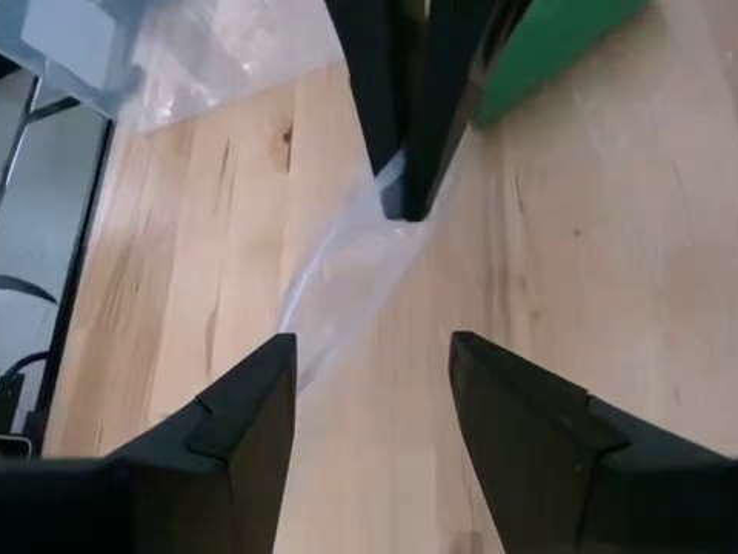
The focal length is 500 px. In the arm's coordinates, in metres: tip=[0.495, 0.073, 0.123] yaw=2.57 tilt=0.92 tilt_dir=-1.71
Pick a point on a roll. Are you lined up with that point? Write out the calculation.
Roll: pixel (557, 54)
Where the gripper would land if it went straight down: (495, 434)
Error right in the image ≈ 0.057 m
Error up in the image ≈ 0.165 m
Image right, in the arm's axes = (cos(yaw), sin(yaw)) = (cos(2.57), sin(2.57)) = (-0.841, 0.541)
Image up, in the arm's axes = (-sin(yaw), cos(yaw)) = (-0.541, -0.841)
Move = error right × image right + error up × image up = 0.057 × (-0.841, 0.541) + 0.165 × (-0.541, -0.841) = (-0.137, -0.108) m
Goal = tip + move = (0.495, 0.073) + (-0.137, -0.108) = (0.358, -0.035) m
Length of the move = √((-0.137)² + (-0.108)²) = 0.174 m
Lined up (within 0.02 m)? 0.174 ≥ 0.02, so no
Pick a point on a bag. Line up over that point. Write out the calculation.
Bag: pixel (342, 293)
Where the gripper would land if it went straight down: (495, 434)
Error right in the image ≈ -0.068 m
Error up in the image ≈ 0.076 m
Image right, in the arm's axes = (cos(yaw), sin(yaw)) = (cos(2.57), sin(2.57)) = (-0.841, 0.541)
Image up, in the arm's axes = (-sin(yaw), cos(yaw)) = (-0.541, -0.841)
Move = error right × image right + error up × image up = -0.068 × (-0.841, 0.541) + 0.076 × (-0.541, -0.841) = (0.016, -0.101) m
Goal = tip + move = (0.495, 0.073) + (0.016, -0.101) = (0.511, -0.028) m
Length of the move = √(0.016² + (-0.101)²) = 0.102 m
Lined up before moving (within 0.02 m)? 0.102 ≥ 0.02, so no
